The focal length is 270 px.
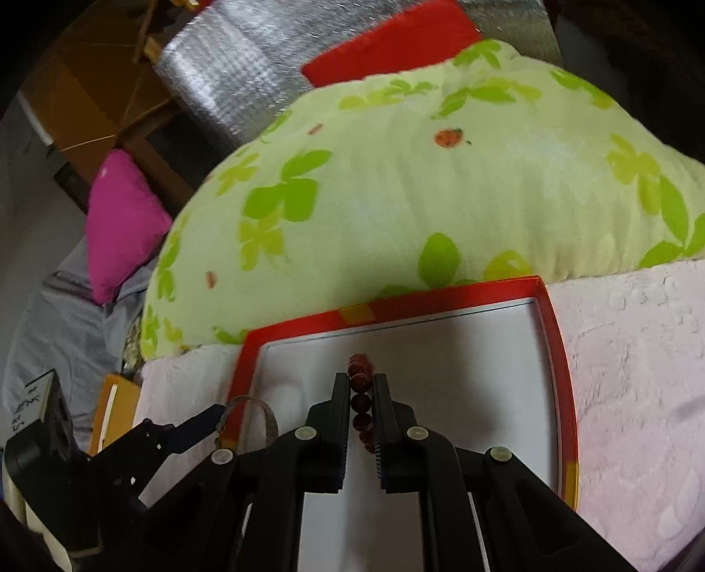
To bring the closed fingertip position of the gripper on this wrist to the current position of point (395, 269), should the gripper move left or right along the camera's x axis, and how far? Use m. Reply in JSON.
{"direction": "right", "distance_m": 0.025}

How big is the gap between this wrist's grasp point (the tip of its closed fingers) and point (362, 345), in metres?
0.090

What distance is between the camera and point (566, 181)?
0.114 m

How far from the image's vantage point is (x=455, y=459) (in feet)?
0.197

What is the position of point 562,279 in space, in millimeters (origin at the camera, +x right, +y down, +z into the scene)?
(153, -23, 158)

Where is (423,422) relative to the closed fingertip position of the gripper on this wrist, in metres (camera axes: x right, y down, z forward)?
(0.042, 0.036, 0.033)

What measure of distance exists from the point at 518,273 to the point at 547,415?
0.095 metres

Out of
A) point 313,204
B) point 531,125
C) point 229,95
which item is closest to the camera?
point 531,125

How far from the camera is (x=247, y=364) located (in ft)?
0.836

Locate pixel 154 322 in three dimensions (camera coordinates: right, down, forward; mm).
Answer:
(-356, 21, 379)

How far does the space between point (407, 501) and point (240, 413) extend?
0.175 m

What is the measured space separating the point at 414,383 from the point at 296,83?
2.469ft

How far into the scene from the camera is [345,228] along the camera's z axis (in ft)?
0.609

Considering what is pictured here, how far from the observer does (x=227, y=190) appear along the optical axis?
268 millimetres

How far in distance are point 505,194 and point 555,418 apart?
0.455 ft

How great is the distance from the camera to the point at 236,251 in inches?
9.29

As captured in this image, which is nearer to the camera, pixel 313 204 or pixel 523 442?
pixel 523 442

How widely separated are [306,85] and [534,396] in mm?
779

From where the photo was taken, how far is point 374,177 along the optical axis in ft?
0.556

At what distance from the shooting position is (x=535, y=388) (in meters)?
0.138

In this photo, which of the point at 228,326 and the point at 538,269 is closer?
the point at 538,269

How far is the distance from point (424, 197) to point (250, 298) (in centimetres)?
17.7

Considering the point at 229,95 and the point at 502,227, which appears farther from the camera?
the point at 229,95

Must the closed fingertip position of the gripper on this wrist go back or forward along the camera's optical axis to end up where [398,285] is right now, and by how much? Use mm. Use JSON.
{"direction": "forward", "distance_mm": 61}

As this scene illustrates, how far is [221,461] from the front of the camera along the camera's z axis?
58mm

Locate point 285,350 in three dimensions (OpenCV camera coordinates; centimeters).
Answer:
(-7.0, 3.9, 25.9)

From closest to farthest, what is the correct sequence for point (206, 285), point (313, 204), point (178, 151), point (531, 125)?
point (531, 125), point (313, 204), point (206, 285), point (178, 151)
